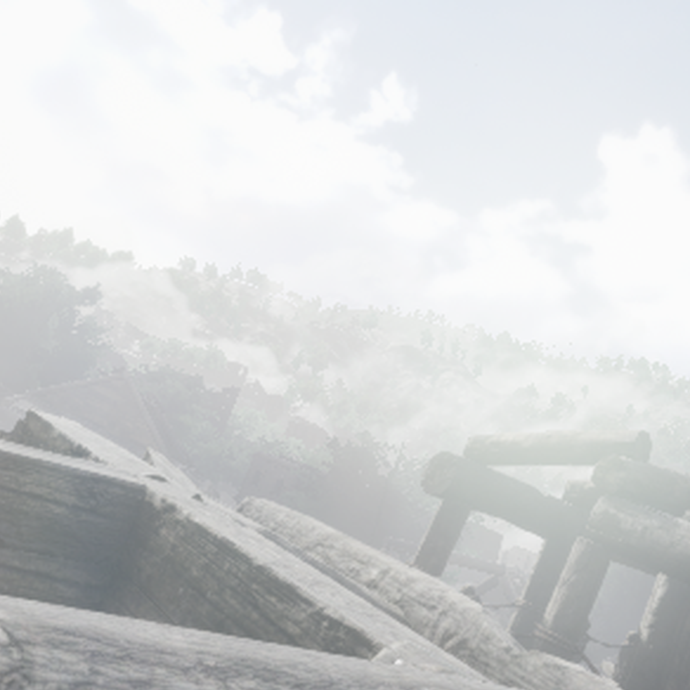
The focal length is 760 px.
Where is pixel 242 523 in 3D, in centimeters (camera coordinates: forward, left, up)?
(453, 56, -93)

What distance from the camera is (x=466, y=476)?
410 inches

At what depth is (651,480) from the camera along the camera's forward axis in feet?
29.4

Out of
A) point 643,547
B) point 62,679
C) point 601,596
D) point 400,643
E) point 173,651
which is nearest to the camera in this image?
point 62,679

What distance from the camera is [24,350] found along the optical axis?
2044 inches

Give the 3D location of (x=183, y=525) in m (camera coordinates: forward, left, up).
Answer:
(3.89, 0.76, -0.80)

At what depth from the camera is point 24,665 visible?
57.4 inches

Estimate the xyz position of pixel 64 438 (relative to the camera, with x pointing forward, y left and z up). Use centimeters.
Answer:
(530, 184, -55)

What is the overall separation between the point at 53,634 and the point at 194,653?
1.06ft

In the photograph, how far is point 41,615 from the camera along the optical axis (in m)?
1.59

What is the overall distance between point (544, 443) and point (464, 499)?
1419 millimetres

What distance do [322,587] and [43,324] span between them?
5466 centimetres

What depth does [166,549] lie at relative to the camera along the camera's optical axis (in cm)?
393

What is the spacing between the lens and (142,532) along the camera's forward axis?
4.16m

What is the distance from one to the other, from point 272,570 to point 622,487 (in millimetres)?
6362

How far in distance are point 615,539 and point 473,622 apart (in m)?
3.93

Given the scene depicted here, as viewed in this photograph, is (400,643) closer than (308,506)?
Yes

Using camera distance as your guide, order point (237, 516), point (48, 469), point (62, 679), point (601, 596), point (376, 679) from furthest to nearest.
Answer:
point (601, 596) → point (237, 516) → point (48, 469) → point (376, 679) → point (62, 679)

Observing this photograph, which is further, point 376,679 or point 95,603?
point 95,603

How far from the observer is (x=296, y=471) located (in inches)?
1801

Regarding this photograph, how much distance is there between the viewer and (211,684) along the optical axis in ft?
5.65

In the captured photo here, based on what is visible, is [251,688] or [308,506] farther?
[308,506]

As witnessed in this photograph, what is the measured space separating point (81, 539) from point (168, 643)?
2583 millimetres
